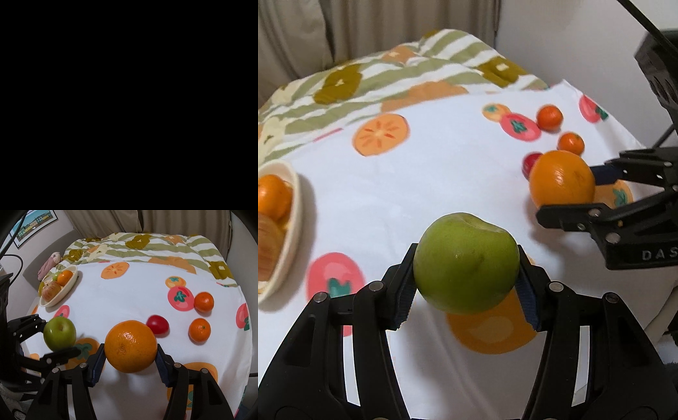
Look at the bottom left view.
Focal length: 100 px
At what distance from the camera does the small red tomato at pixel (158, 324) appear, in cm?
=> 13.4
Do you know how wide the large glossy orange at pixel (130, 346) is, in cm?
=> 5.4
At what distance from the camera does the cream oval bowl at pixel (70, 283) appear, in cm?
=> 24.7
How far away does the green apple at pixel (60, 333) sit from the point where this was shot, in cm?
=> 10.4
depth of the large glossy orange at pixel (130, 346)
Report lengths in cm.
=> 8.6
